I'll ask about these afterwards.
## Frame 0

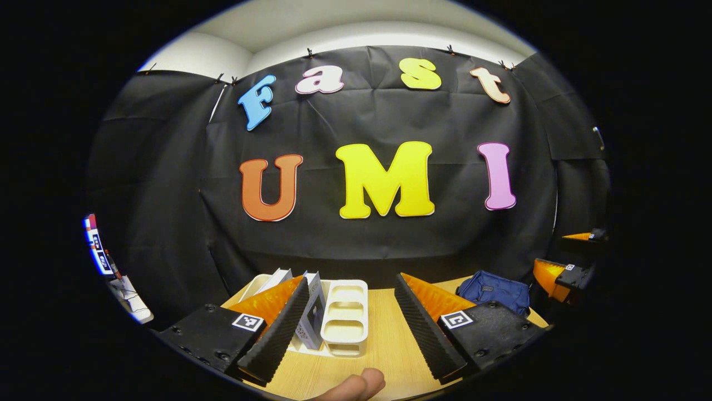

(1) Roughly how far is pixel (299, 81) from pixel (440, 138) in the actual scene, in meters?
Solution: 0.710 m
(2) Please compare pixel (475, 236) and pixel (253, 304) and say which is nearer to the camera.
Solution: pixel (253, 304)
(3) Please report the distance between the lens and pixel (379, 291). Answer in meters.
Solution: 0.615 m
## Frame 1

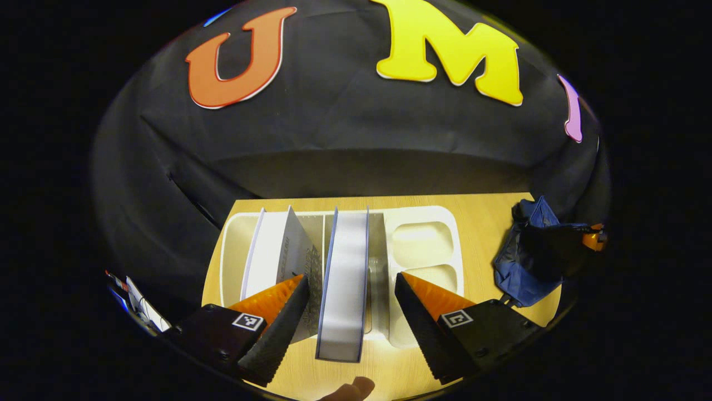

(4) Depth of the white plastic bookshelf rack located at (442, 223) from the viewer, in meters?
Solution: 0.219 m
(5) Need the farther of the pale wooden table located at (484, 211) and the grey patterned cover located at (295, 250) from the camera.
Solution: the pale wooden table
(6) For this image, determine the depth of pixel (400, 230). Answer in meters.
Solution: 0.227 m
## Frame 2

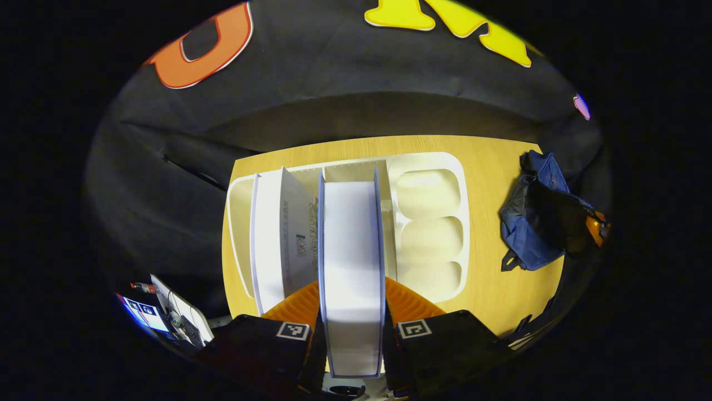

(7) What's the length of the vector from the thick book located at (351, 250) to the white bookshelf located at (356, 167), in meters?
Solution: 0.145 m
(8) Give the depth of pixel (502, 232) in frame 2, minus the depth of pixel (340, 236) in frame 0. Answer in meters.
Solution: -0.320 m
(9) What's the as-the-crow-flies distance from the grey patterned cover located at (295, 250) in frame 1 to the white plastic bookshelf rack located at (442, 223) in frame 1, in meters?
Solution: 0.188 m
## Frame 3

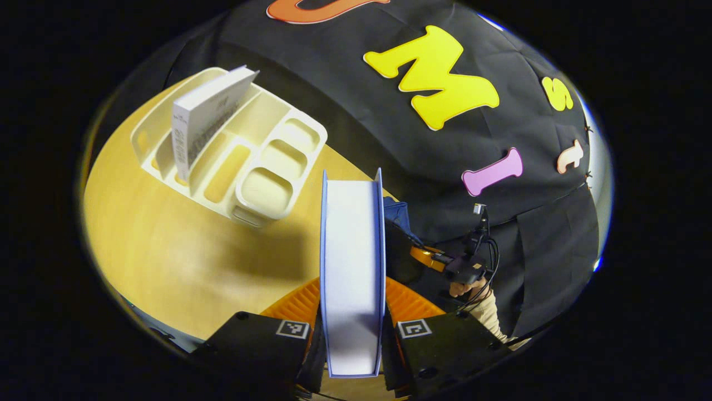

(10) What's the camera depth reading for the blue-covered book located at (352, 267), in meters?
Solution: 0.100 m
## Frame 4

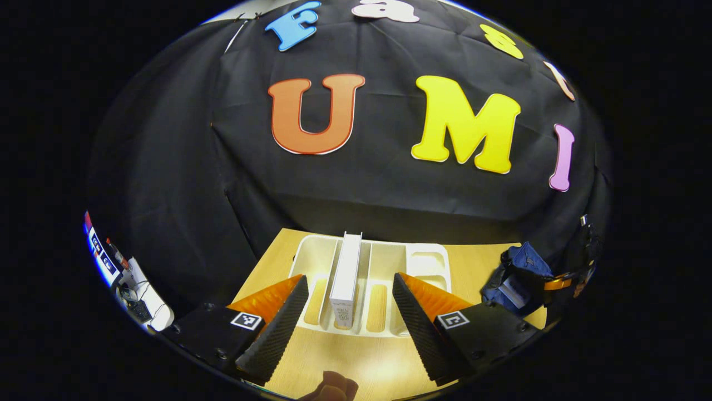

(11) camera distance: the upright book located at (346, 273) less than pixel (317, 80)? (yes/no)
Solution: yes
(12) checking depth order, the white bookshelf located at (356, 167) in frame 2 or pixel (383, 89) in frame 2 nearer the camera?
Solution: the white bookshelf located at (356, 167) in frame 2
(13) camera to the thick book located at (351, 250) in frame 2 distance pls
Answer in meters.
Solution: 0.111 m
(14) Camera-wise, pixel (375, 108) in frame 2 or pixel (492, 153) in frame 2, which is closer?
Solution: pixel (375, 108) in frame 2
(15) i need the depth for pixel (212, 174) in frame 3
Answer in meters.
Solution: 0.312 m
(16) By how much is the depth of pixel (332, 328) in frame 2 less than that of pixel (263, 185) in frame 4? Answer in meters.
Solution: 0.499 m
